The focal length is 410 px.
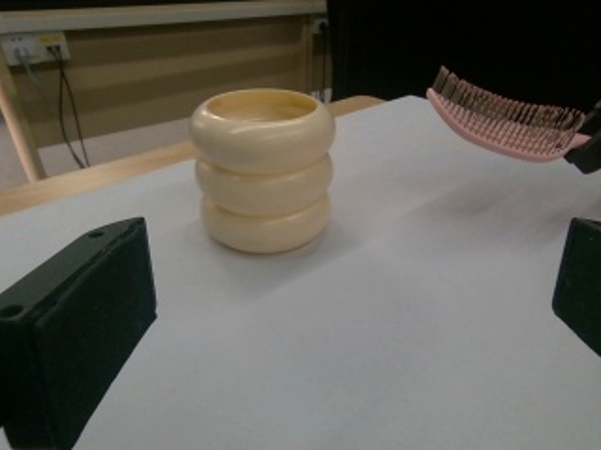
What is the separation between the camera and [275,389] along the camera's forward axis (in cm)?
21.4

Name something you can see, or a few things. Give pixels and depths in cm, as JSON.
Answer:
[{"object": "cream cup", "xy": [263, 169], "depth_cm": 26.3}, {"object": "brush", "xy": [504, 122], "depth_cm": 31.3}, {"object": "table", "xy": [382, 310], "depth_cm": 26.2}]

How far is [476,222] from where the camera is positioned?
0.350 meters

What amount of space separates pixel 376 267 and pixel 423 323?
0.195 feet

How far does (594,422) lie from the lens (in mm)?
197

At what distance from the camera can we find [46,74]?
1.300 meters

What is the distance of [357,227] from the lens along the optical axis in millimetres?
343

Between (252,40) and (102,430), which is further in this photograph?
(252,40)

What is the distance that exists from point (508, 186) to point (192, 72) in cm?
147.1

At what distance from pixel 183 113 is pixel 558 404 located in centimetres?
166.7

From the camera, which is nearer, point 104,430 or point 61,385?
point 61,385

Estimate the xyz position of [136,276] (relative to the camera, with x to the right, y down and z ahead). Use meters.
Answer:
(-0.034, 0.011, 0.084)

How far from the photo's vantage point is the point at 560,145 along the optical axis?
301mm

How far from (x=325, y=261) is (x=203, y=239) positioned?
0.100m

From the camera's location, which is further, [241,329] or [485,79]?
[485,79]

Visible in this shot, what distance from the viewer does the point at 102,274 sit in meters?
0.073

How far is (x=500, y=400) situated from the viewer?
0.207 m

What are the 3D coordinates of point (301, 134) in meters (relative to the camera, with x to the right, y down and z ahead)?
(0.001, -0.058, 0.262)
